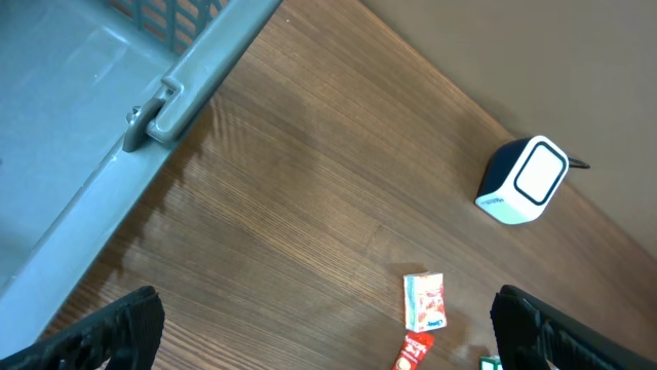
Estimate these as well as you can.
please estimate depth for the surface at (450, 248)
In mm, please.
About 502 millimeters.
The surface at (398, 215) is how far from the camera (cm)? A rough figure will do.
About 48 centimeters from the camera.
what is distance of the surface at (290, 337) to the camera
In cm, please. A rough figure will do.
Roughly 40 centimeters from the viewpoint.
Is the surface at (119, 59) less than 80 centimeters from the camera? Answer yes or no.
Yes
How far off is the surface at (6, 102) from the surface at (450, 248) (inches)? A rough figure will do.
It comes to 22 inches.
